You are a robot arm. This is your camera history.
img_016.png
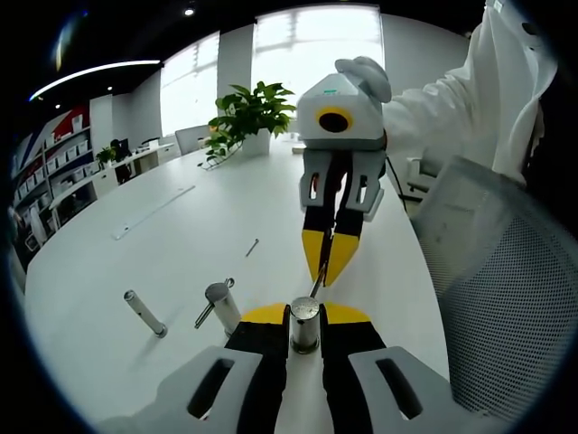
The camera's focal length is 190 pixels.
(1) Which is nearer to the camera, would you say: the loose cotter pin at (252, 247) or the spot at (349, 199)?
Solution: spot at (349, 199)
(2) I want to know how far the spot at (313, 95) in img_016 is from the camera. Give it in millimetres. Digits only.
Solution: 121
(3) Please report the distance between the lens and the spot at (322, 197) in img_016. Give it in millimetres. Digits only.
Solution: 172
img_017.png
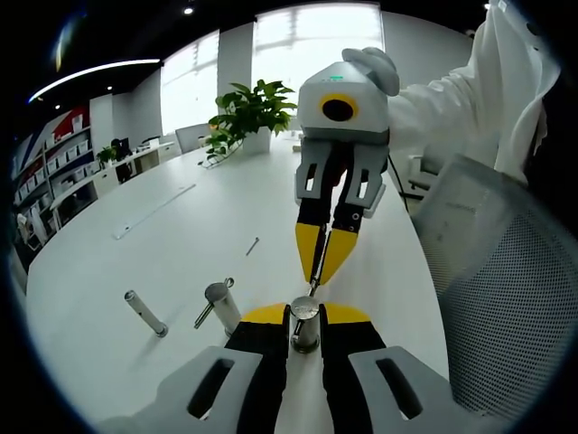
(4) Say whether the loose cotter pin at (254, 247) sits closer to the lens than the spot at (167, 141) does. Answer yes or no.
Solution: yes
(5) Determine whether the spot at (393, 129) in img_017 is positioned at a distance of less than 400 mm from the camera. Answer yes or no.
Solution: yes
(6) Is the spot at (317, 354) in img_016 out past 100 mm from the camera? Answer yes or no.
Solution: yes
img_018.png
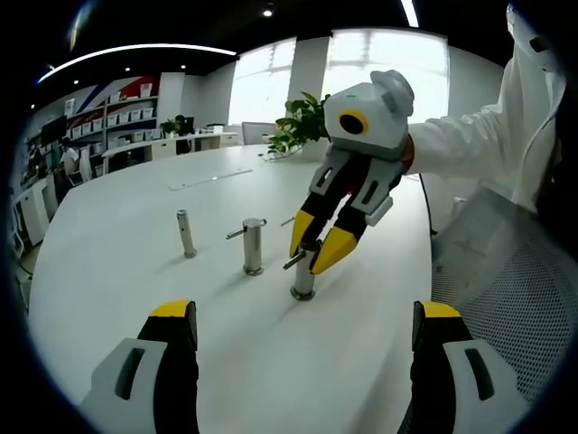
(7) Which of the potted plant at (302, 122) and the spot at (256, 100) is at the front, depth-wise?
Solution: potted plant at (302, 122)
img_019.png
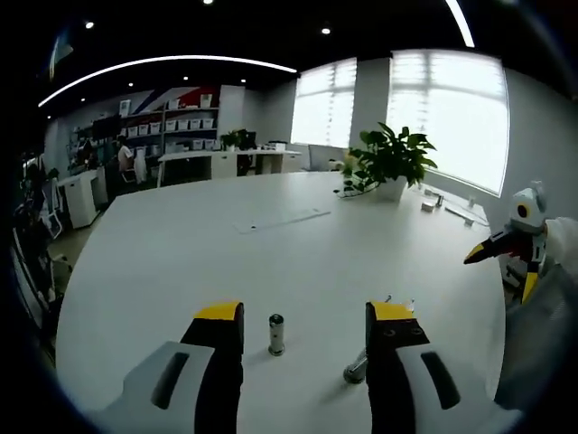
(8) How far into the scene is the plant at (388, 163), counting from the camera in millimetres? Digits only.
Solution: 766
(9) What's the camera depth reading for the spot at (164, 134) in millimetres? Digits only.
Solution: 3512
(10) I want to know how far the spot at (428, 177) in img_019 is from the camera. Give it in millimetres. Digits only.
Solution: 2012
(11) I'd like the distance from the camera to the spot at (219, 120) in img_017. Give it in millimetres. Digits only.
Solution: 687
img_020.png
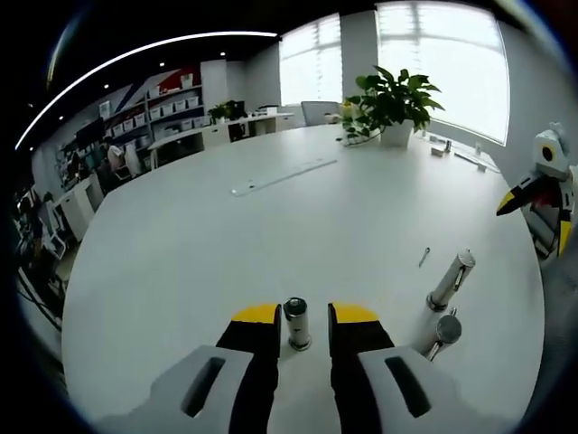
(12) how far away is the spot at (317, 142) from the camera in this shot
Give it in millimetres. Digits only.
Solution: 723
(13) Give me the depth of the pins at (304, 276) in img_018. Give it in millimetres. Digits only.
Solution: 180
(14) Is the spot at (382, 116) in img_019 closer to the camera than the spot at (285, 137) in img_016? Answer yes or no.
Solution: no
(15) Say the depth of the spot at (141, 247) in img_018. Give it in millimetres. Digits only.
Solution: 212
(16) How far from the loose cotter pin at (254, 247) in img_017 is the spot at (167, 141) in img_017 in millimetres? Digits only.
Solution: 4236
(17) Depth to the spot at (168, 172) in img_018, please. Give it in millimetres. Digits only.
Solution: 558
